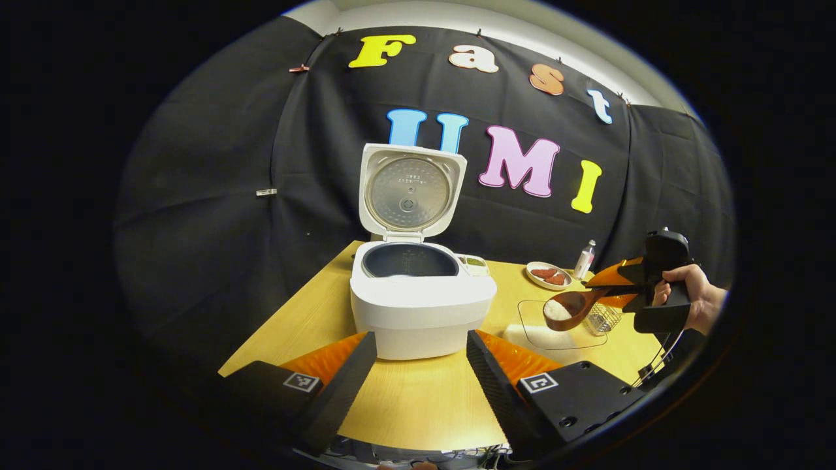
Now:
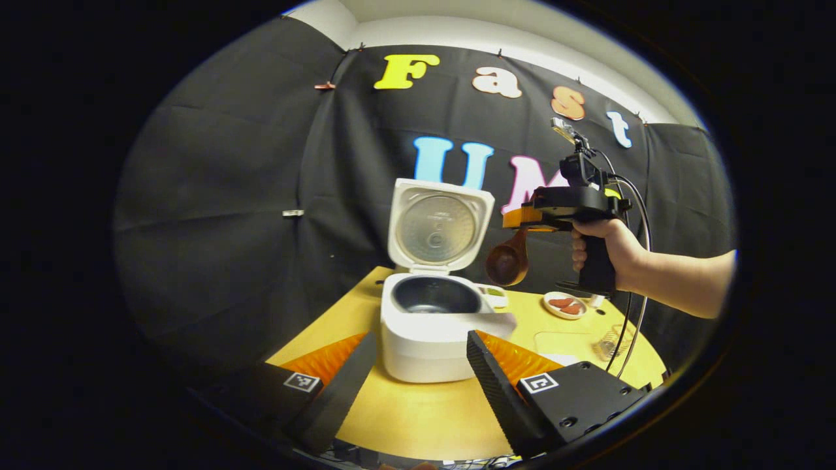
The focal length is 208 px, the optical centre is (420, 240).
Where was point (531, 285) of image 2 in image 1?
[511, 253]
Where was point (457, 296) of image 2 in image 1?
[434, 264]
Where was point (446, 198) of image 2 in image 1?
[417, 160]
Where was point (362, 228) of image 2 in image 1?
[337, 203]
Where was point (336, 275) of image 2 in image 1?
[313, 253]
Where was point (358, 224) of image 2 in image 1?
[332, 199]
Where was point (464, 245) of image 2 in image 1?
[437, 209]
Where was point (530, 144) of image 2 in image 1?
[506, 115]
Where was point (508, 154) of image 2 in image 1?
[484, 124]
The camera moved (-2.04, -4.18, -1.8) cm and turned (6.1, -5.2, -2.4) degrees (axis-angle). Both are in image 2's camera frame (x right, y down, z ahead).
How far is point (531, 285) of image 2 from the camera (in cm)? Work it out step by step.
Same point in image 1: (511, 253)
Lens distortion: too large to triangulate
Estimated depth ≈ 82.7 cm
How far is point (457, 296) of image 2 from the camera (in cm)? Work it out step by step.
Same point in image 1: (434, 264)
Lens distortion: too large to triangulate
Estimated depth ≈ 51.7 cm
